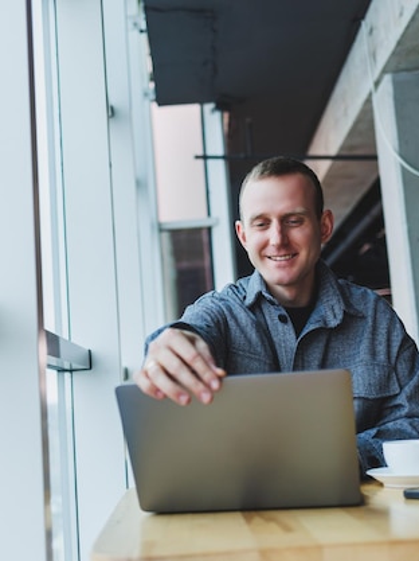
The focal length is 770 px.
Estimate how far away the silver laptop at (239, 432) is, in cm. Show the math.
Edges: (127, 452), (356, 436)
Actual span ≈ 33.5 cm
Span in pixels = √((356 - 127)² + (452 - 436)²) = 230 px
Distance = focal length × actual span / span in pixels = 770 × 33.5 / 230 = 112.2 cm
